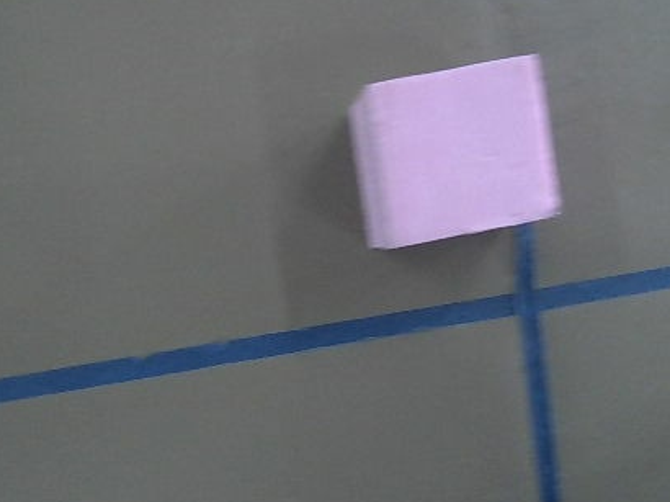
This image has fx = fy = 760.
How far is point (x=383, y=342) from where the picture was taken? Round it.
Point (x=383, y=342) sits about 13 inches away.

I'm trying to figure out if point (x=598, y=72) or point (x=477, y=183) is closer to the camera. Which?
That's point (x=477, y=183).

From the viewpoint of this shot, is point (x=17, y=61) under 6 inches away?
no

Please report the distance between the lens and point (x=393, y=425). Round it.
Looks like 13 inches.

